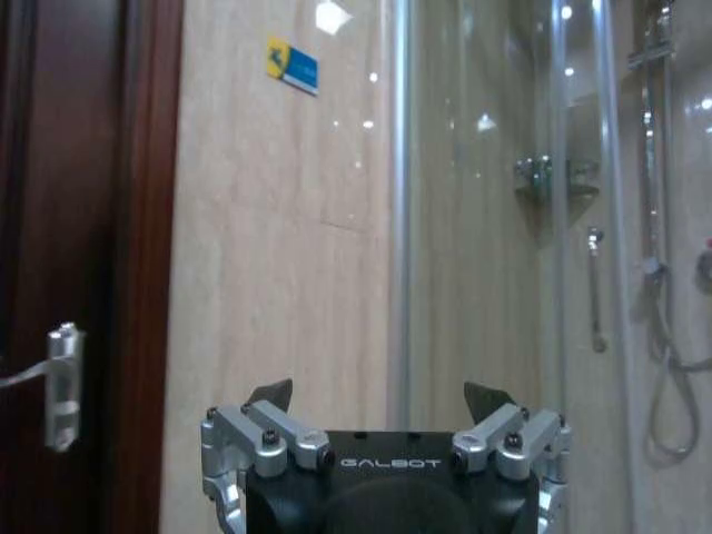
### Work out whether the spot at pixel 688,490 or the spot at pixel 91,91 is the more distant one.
spot at pixel 688,490

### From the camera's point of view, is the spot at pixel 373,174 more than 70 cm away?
yes

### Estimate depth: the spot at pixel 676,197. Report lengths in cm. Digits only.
116.2

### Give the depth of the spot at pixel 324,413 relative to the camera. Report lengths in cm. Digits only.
76.6

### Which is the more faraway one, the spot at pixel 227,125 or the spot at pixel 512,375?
spot at pixel 512,375

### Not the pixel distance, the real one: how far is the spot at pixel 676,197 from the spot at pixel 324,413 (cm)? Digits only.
123.0

